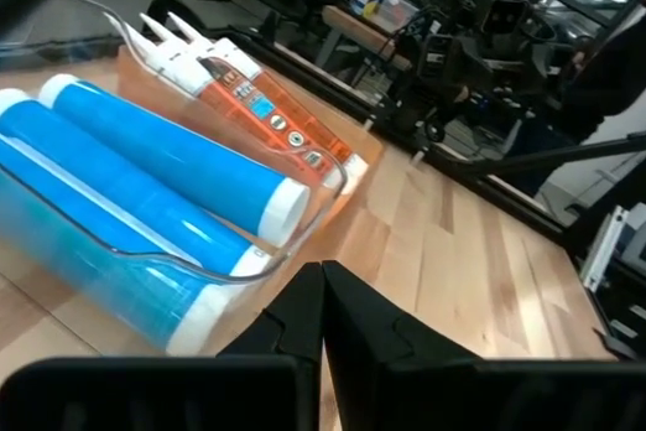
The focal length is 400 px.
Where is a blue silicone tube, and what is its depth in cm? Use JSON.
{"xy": [225, 182], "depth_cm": 27.6}
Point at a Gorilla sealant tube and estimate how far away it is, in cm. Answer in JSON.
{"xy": [219, 48], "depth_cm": 43.1}
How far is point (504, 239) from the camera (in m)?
0.639
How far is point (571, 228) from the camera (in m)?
0.732
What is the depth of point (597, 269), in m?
0.652
